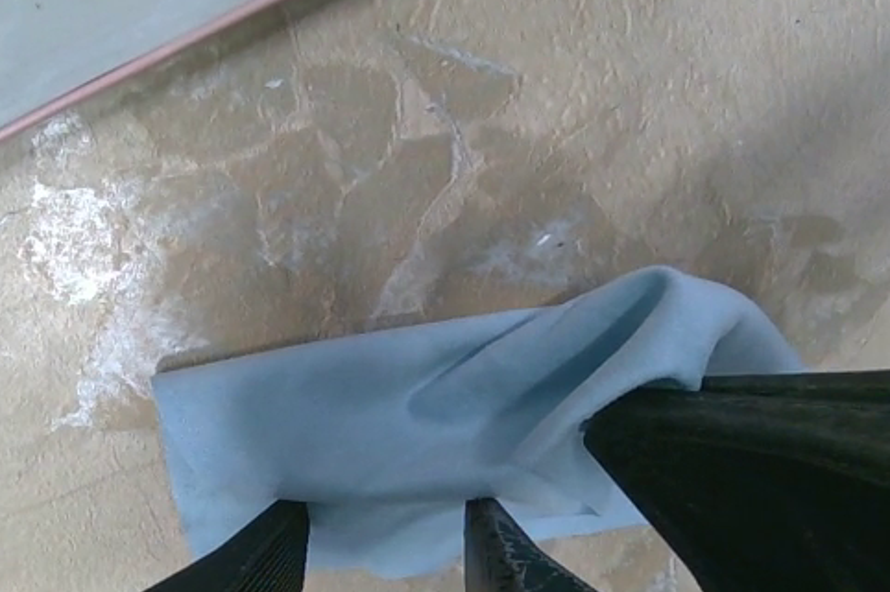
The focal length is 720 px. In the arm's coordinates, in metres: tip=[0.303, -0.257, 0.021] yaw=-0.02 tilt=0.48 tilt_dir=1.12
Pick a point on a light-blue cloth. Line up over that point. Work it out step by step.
Light-blue cloth: pixel (390, 426)
Where the gripper would land: (386, 507)
Offset right in the picture: about 0.002 m
Offset up in the picture: about 0.018 m
Picture right, in the arm's axes = (cos(yaw), sin(yaw)) = (cos(-0.02), sin(-0.02)) = (1.000, -0.020)
Picture up, in the arm's axes = (-sin(yaw), cos(yaw)) = (0.020, 1.000)
Move = offset right * picture right + offset up * picture up = 0.002 * (1.000, -0.020) + 0.018 * (0.020, 1.000) = (0.002, 0.018) m
Goal = tip + move = (0.303, -0.257) + (0.002, 0.018) = (0.305, -0.239) m
Distance to move = sqrt(0.002^2 + 0.018^2) = 0.018 m
Lined up to begin with (within 0.02 m)? 0.018 < 0.02, so yes
